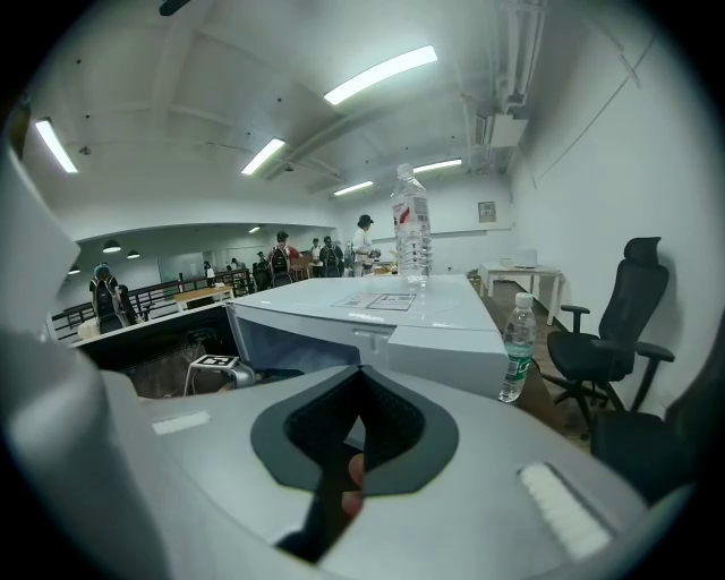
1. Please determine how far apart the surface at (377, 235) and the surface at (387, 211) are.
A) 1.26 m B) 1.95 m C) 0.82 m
C)
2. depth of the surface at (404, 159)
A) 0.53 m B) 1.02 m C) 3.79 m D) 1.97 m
C)
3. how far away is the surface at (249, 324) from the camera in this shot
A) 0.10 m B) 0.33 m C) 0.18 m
B)
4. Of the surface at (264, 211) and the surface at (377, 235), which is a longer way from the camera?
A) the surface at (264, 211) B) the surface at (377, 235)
B)
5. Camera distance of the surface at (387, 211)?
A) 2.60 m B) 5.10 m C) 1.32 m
B)
